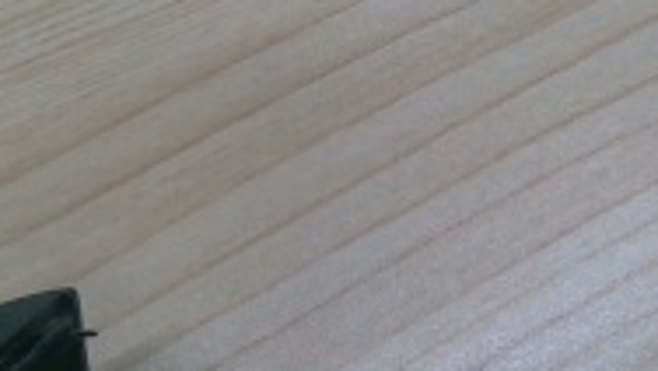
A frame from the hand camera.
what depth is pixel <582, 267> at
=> about 10.4 centimetres
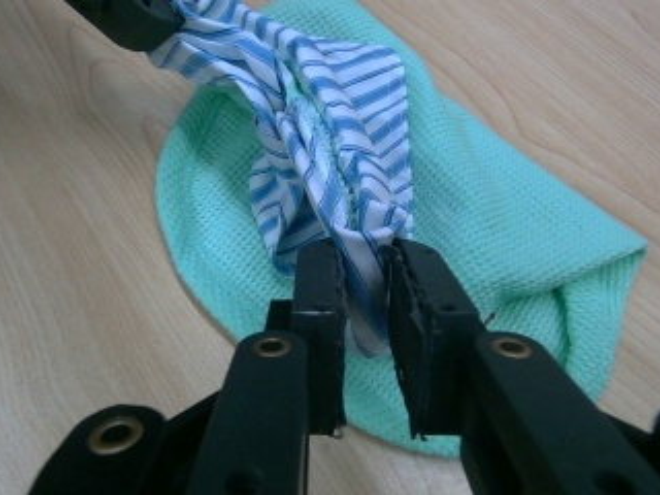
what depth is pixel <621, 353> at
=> about 14.9 centimetres
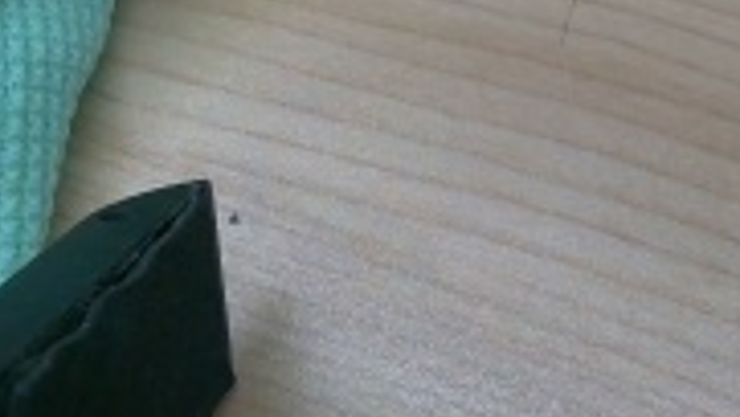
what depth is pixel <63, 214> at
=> about 11.8 centimetres
